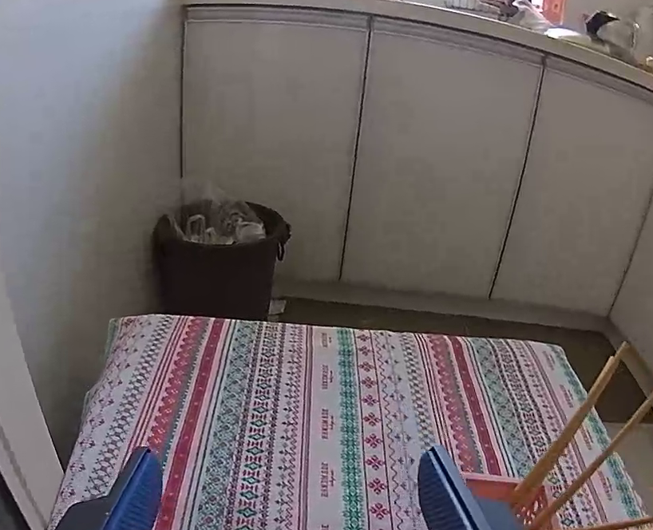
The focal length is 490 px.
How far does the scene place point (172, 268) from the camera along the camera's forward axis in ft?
3.096

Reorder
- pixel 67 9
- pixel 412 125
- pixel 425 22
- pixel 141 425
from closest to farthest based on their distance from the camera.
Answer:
1. pixel 141 425
2. pixel 67 9
3. pixel 425 22
4. pixel 412 125

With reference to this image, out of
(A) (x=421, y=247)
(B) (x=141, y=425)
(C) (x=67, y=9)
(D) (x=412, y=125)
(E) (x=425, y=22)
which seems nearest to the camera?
(B) (x=141, y=425)

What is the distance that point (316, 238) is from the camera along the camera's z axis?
1.184 meters

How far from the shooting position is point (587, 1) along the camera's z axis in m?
1.352

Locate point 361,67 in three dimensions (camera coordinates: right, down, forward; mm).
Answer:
(79, -428, 1004)

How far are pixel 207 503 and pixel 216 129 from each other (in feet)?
2.854

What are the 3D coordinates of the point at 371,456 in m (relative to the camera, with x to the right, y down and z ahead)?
(0.045, 0.184, 0.449)

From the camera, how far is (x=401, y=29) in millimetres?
962

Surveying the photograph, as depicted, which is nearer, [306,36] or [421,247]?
[306,36]

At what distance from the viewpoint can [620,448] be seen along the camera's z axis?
35.73 inches

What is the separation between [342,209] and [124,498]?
1083mm

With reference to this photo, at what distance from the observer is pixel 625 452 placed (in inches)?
35.34

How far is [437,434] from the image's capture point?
48.4cm

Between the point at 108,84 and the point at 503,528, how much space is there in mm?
743

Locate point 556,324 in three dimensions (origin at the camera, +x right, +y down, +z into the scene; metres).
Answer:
(0.659, 0.151, 1.295)

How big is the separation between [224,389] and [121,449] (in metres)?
0.133

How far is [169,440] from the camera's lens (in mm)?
432

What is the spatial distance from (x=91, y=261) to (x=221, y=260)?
0.963ft

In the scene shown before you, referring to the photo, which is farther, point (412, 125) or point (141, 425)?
point (412, 125)

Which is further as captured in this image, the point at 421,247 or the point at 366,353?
the point at 421,247

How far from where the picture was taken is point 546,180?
1.107 metres

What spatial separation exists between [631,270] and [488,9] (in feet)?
2.836
